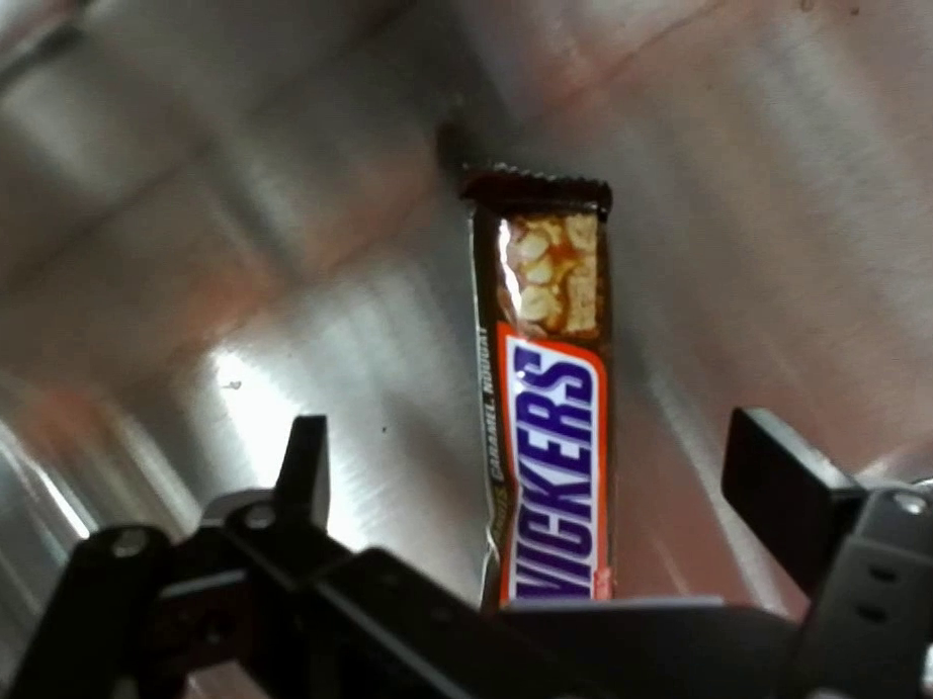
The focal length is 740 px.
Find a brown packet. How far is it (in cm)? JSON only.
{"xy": [540, 271], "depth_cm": 16.3}
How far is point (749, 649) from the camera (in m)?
0.086
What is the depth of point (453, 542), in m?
0.201
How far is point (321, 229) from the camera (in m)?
0.188
